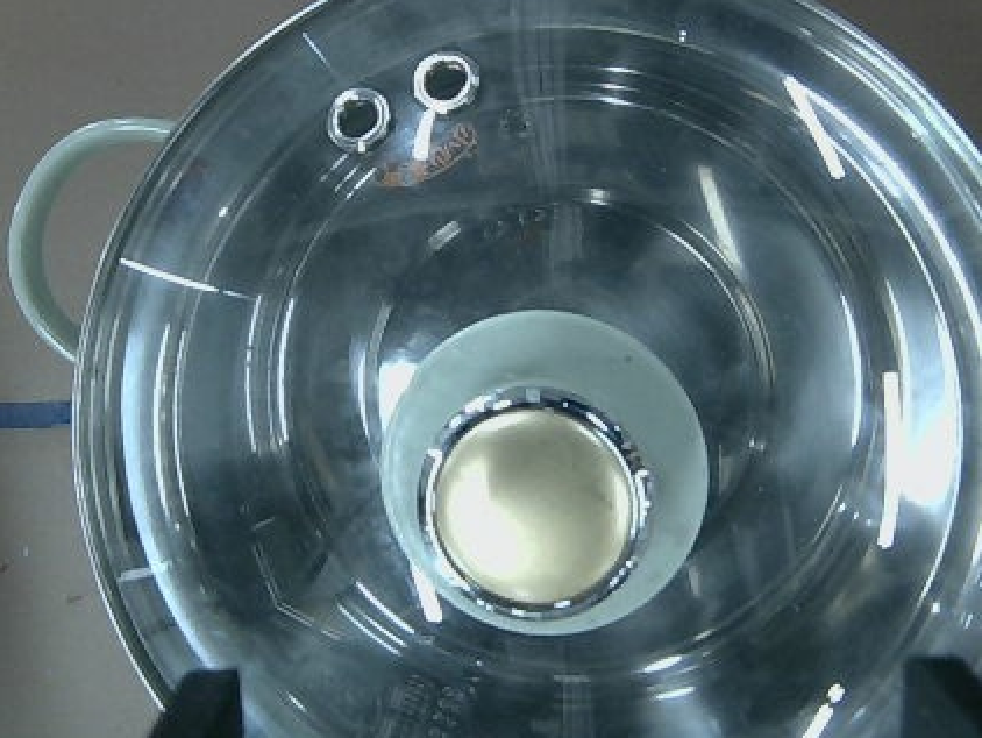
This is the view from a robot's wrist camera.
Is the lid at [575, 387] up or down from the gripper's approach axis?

Up.

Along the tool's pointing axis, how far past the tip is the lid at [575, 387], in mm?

Approx. 60 millimeters.

